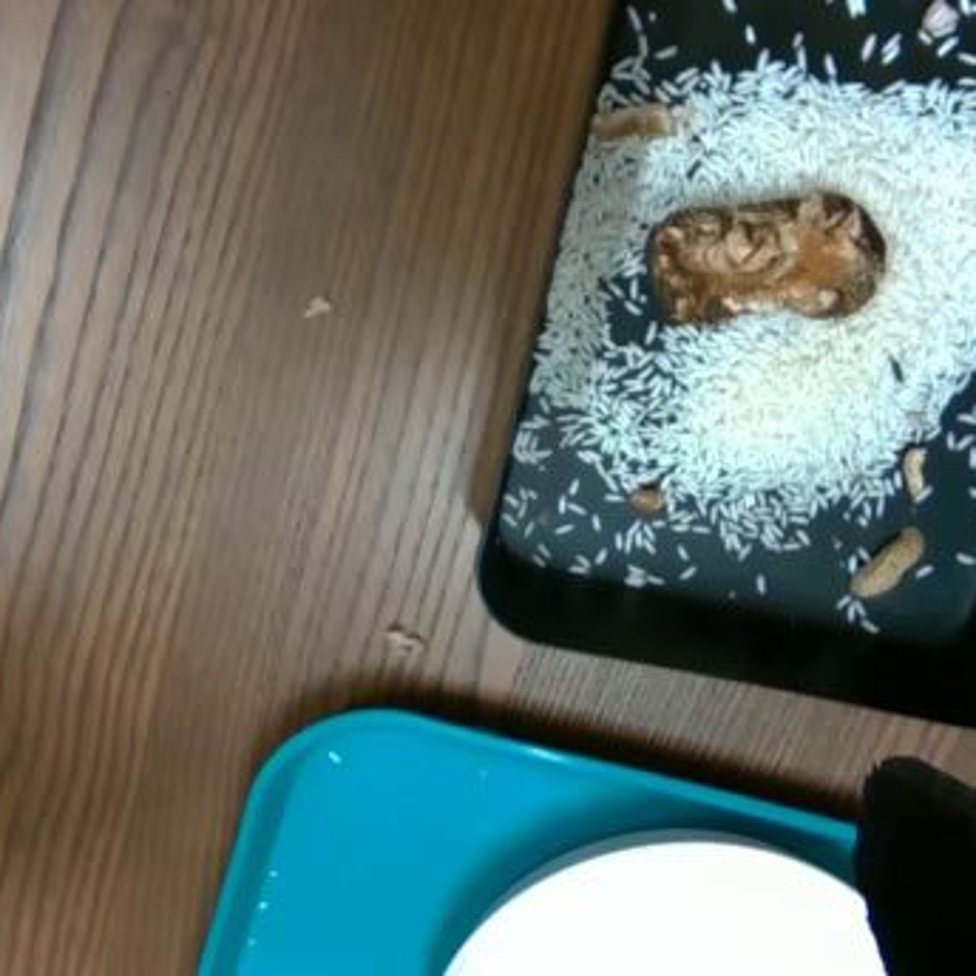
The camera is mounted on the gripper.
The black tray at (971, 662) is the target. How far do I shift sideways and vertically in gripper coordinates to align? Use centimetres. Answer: 18.6 cm right, then 12.2 cm down.
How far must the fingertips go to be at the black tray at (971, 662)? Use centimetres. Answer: 28.5 cm.
